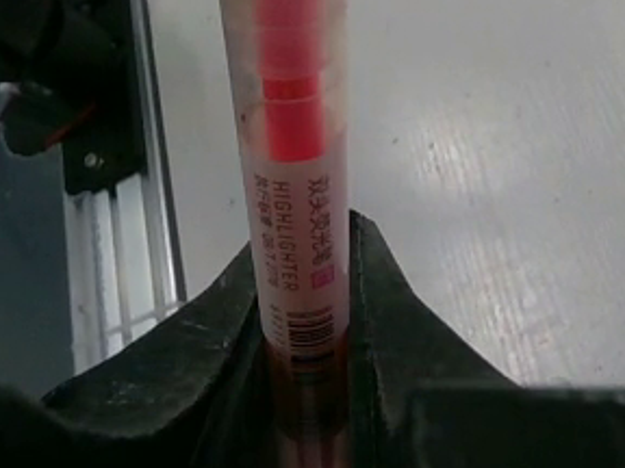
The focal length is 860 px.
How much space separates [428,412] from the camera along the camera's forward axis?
0.036m

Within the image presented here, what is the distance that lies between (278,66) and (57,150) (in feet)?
2.032

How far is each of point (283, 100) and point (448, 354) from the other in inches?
1.25

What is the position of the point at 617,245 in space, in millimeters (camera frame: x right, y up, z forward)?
(151, -6, 419)

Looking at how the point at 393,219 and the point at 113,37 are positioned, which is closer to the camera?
the point at 393,219

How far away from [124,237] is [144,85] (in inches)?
4.38

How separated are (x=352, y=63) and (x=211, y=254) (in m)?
0.151

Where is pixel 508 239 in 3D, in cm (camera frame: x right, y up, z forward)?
(10.4, -0.3, 45.0)

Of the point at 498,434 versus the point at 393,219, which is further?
the point at 393,219

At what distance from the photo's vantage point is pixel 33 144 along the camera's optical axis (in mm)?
657

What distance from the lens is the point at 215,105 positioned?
0.586m

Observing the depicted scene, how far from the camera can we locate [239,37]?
70mm

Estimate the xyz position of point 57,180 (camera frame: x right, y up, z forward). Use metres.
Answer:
(-0.191, 0.041, 0.650)

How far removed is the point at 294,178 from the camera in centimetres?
8.0

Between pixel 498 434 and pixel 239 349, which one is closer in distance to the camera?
pixel 498 434

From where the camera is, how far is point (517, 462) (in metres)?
0.034

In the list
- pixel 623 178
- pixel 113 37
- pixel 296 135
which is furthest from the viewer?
pixel 113 37

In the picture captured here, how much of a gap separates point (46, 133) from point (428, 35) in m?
0.308

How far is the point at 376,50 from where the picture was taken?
524 millimetres

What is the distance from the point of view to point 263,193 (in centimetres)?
8.3

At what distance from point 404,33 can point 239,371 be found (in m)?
0.458

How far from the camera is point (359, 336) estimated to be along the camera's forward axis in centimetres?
9.5

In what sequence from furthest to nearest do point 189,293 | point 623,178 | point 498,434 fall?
point 189,293, point 623,178, point 498,434
